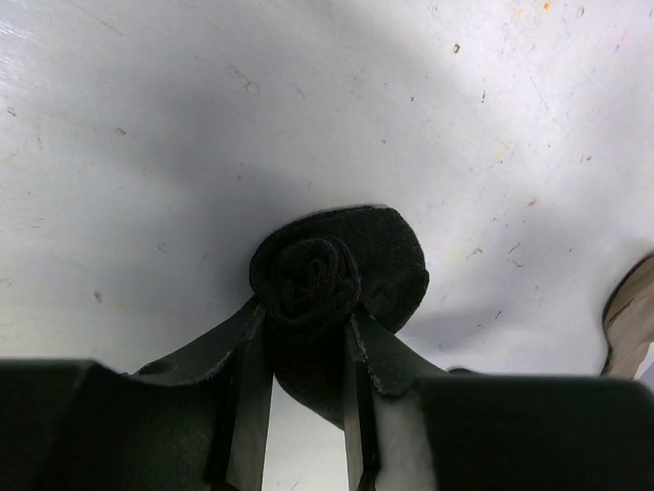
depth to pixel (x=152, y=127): 104 mm.
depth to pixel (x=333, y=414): 151 mm.
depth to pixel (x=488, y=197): 187 mm.
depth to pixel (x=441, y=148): 157 mm.
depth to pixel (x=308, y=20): 110 mm.
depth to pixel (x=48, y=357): 122 mm.
